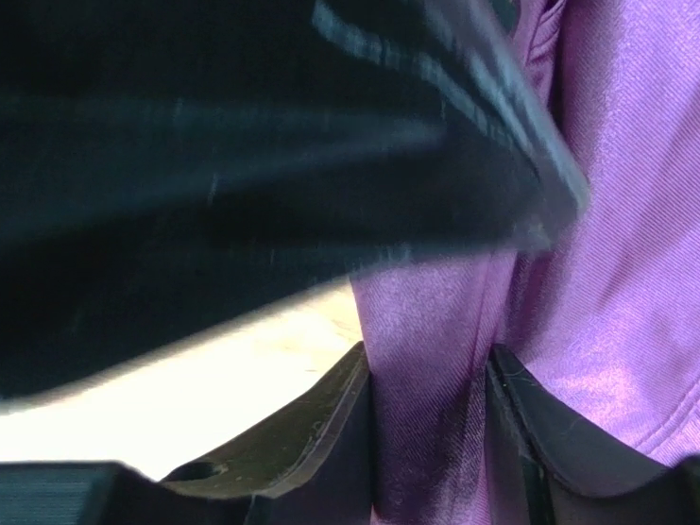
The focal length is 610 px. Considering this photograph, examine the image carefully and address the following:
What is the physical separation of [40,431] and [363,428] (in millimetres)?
112

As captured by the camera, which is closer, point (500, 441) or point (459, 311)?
point (500, 441)

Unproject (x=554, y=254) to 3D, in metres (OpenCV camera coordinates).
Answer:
(0.044, -0.002, 0.127)

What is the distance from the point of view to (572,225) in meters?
0.123

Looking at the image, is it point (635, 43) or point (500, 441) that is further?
point (635, 43)

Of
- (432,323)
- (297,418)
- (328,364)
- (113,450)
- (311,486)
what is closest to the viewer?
(311,486)

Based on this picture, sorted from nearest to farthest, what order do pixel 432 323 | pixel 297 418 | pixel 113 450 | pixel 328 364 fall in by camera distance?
1. pixel 297 418
2. pixel 432 323
3. pixel 328 364
4. pixel 113 450

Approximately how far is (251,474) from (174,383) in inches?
3.87

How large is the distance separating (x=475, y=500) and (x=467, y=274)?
58 millimetres

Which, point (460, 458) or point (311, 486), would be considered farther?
point (460, 458)

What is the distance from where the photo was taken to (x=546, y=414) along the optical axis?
0.093 metres

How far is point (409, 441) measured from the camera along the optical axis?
128 mm

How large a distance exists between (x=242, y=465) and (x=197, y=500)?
36mm

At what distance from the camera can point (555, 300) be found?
0.131 meters

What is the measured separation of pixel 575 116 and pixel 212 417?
12.0cm

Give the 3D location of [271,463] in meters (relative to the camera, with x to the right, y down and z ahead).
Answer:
(-0.010, 0.026, 0.079)

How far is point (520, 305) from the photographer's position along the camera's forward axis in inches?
5.28

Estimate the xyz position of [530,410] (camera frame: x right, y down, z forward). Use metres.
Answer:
(0.029, 0.024, 0.095)

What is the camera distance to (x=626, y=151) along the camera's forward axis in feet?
0.389

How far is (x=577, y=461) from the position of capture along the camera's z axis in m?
0.073

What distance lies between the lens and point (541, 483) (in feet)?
0.208

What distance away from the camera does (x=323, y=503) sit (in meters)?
0.072

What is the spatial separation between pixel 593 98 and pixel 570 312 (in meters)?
0.047
